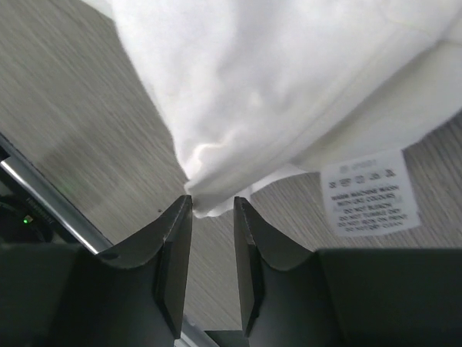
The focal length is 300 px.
Please report the distance between the fingertips and the care label. No need to be exact.
0.07 m
